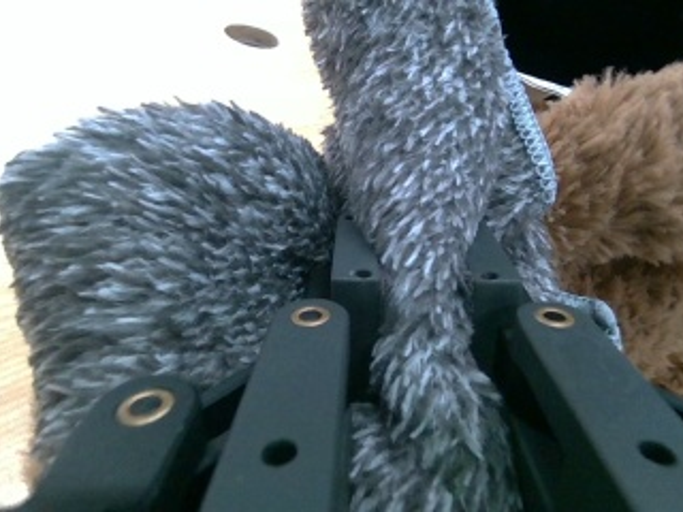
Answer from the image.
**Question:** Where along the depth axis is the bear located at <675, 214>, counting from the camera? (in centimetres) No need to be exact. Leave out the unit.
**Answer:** 14

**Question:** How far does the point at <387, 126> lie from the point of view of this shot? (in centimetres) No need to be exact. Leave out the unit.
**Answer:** 10

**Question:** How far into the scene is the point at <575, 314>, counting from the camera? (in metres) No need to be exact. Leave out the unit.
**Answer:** 0.08

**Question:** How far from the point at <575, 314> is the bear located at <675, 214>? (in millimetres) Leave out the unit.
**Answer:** 91

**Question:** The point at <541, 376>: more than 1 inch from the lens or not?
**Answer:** yes

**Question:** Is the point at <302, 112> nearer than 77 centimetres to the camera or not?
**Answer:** yes

